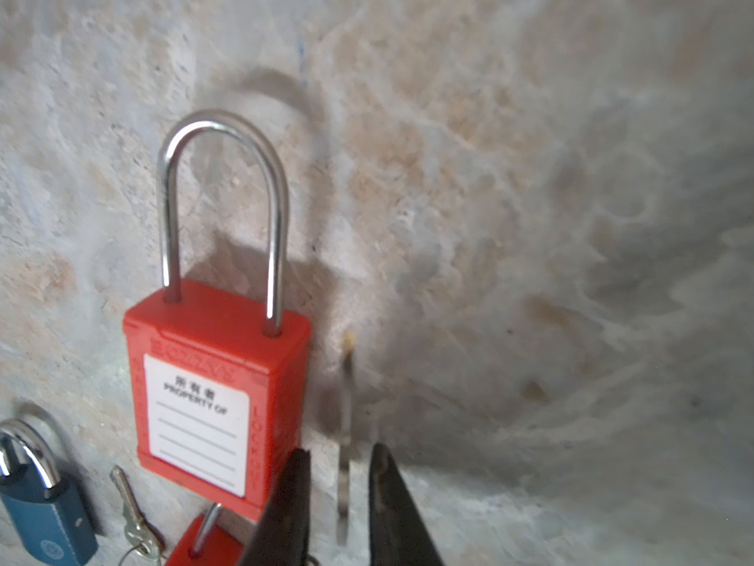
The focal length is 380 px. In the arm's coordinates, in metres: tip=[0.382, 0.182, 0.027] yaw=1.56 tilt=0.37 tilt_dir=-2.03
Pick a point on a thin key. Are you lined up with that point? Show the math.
Thin key: pixel (345, 446)
Where the gripper would land: (338, 442)
Offset right in the image: about 0.002 m
Offset up in the image: about -0.001 m
Image right, in the arm's axes = (cos(yaw), sin(yaw)) = (cos(1.56), sin(1.56)) = (0.011, 1.000)
Image up, in the arm's axes = (-sin(yaw), cos(yaw)) = (-1.000, 0.011)
Move = offset right * image right + offset up * image up = 0.002 * (0.011, 1.000) + (-0.001) * (-1.000, 0.011) = (0.001, 0.002) m
New position = tip + move = (0.382, 0.182) + (0.001, 0.002) = (0.383, 0.184) m
Length of the move = sqrt(0.001^2 + 0.002^2) = 0.002 m
Lined up (within 0.02 m)? 0.002 < 0.02, so yes
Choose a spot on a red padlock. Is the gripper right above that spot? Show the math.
Red padlock: pixel (219, 357)
Where the gripper would land: (338, 442)
Offset right in the image: about -0.019 m
Offset up in the image: about 0.034 m
Image right, in the arm's axes = (cos(yaw), sin(yaw)) = (cos(1.56), sin(1.56)) = (0.011, 1.000)
Image up, in the arm's axes = (-sin(yaw), cos(yaw)) = (-1.000, 0.011)
Move = offset right * image right + offset up * image up = -0.019 * (0.011, 1.000) + 0.034 * (-1.000, 0.011) = (-0.034, -0.019) m
New position = tip + move = (0.382, 0.182) + (-0.034, -0.019) = (0.348, 0.163) m
Length of the move = sqrt((-0.034)^2 + (-0.019)^2) = 0.039 m
Lined up (within 0.02 m)? 0.039 >= 0.02, so no
